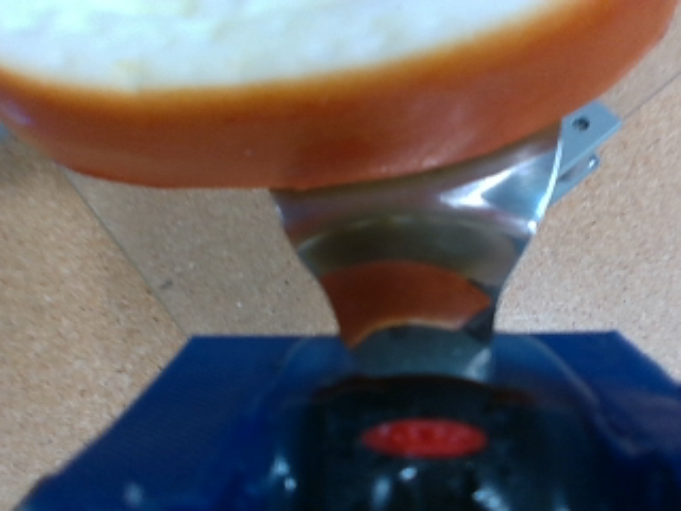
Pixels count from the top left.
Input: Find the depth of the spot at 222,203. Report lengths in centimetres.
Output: Close to 34.8 cm.
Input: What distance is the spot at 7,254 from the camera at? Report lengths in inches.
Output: The depth is 13.7 in.
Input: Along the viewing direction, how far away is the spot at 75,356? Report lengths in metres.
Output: Around 0.332 m.
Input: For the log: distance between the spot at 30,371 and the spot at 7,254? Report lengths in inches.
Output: Estimated: 2.6 in.
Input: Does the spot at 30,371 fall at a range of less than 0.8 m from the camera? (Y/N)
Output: Y
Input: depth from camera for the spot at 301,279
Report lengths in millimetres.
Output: Depth: 335 mm.
